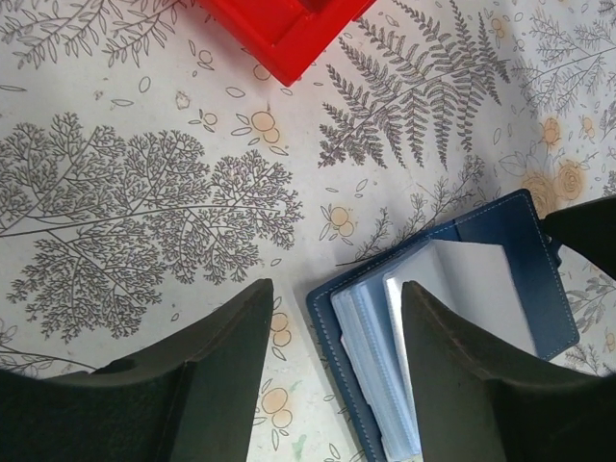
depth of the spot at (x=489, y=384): 5.7 cm.
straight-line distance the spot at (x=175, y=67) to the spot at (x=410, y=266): 14.1 cm.
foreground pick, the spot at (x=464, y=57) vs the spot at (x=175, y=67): The spot at (x=175, y=67).
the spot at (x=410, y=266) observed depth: 20.1 cm.
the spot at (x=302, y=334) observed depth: 20.3 cm.
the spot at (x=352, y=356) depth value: 20.0 cm.
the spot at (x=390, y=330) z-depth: 19.5 cm.
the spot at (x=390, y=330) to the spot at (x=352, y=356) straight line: 2.3 cm.
